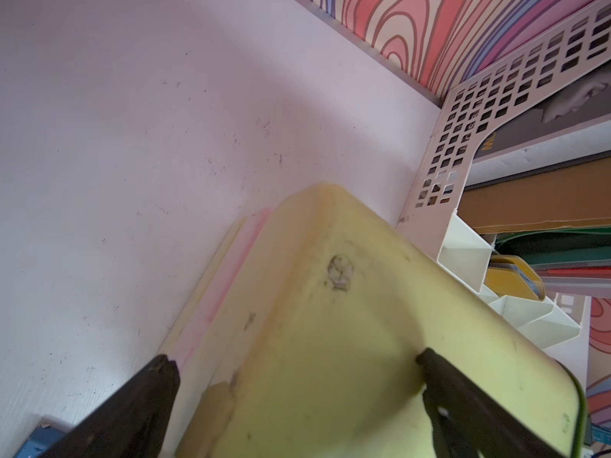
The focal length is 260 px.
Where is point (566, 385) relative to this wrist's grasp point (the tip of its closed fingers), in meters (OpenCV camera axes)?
(0.138, 0.026, 0.043)

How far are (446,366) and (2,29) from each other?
0.409 m

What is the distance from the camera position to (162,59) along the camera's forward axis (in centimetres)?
27.4

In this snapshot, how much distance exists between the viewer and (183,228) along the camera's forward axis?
0.274 m

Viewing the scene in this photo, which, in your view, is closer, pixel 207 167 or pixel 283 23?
pixel 207 167

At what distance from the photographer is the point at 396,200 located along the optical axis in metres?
0.403

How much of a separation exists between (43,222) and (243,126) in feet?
0.711

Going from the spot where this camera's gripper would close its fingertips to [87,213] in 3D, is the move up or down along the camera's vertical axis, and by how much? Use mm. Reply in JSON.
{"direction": "up", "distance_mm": 64}

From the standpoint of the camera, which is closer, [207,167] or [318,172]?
[207,167]

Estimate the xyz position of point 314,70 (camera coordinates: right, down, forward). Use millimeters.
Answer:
(11, -207, 356)

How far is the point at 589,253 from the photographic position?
0.290m

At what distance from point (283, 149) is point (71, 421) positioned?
33.5cm

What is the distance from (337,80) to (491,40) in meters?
0.229

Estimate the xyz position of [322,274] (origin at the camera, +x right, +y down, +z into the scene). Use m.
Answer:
(0.005, 0.014, 0.082)

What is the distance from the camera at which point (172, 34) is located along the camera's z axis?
0.921 feet

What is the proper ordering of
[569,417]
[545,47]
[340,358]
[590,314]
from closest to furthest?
1. [340,358]
2. [569,417]
3. [545,47]
4. [590,314]

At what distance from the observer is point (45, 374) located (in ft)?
0.722

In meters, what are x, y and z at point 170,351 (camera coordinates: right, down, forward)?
(-0.136, 0.114, 0.252)

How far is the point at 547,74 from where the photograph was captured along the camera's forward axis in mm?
310

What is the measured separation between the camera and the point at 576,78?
278 millimetres

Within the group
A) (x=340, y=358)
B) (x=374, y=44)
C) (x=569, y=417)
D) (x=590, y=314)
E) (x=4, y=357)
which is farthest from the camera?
(x=590, y=314)

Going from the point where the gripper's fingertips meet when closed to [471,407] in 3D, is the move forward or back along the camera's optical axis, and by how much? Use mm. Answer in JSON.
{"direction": "back", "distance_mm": 23}

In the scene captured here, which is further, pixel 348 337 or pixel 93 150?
pixel 93 150

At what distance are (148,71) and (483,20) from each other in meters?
0.435

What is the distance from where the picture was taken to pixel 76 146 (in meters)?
0.238

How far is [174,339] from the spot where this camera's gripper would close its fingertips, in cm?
21.2

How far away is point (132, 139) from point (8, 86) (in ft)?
0.338
